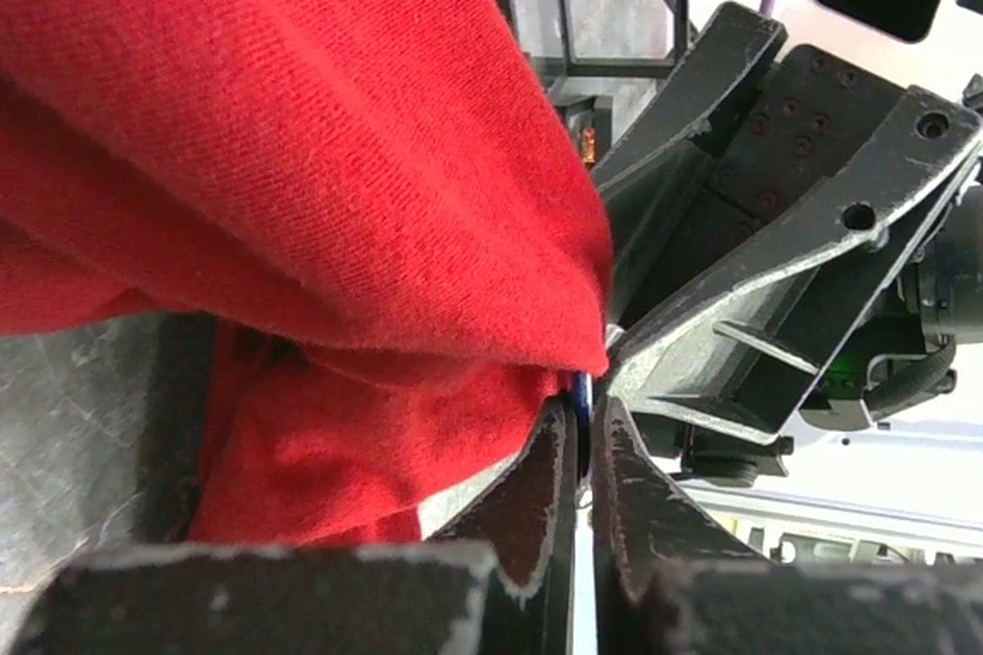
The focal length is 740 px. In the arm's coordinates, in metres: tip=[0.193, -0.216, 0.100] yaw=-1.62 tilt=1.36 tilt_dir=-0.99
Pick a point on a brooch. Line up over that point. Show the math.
Brooch: at (586, 398)
Going straight down, the gripper lands at: (425, 394)
Gap right in the image ≈ -0.010 m (as if seen from straight overhead; perspective puts the point's pixel right of the landing spot)
Gap up in the image ≈ 0.006 m
Image right, in the arm's axes = (cos(yaw), sin(yaw)) = (cos(-1.62), sin(-1.62)) = (-0.049, -0.999)
Image up, in the arm's axes = (-sin(yaw), cos(yaw)) = (0.999, -0.049)
Move = gap right * image right + gap up * image up = -0.010 * (-0.049, -0.999) + 0.006 * (0.999, -0.049) = (0.006, 0.010) m
Goal = tip + move = (0.193, -0.216) + (0.006, 0.010) = (0.199, -0.206) m
Length of the move = sqrt(0.006^2 + 0.010^2) = 0.012 m
Lined up already (within 0.02 m)? 0.012 < 0.02, so yes
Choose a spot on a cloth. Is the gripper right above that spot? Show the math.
Cloth: at (289, 128)
Going straight down, the gripper lands at: (425, 394)
Gap right in the image ≈ -0.062 m
Gap up in the image ≈ 0.056 m
Image right, in the arm's axes = (cos(yaw), sin(yaw)) = (cos(-1.62), sin(-1.62)) = (-0.049, -0.999)
Image up, in the arm's axes = (-sin(yaw), cos(yaw)) = (0.999, -0.049)
Move = gap right * image right + gap up * image up = -0.062 * (-0.049, -0.999) + 0.056 * (0.999, -0.049) = (0.059, 0.059) m
Goal = tip + move = (0.193, -0.216) + (0.059, 0.059) = (0.252, -0.157) m
Length of the move = sqrt(0.059^2 + 0.059^2) = 0.083 m
Lined up (within 0.02 m)? 0.083 >= 0.02, so no
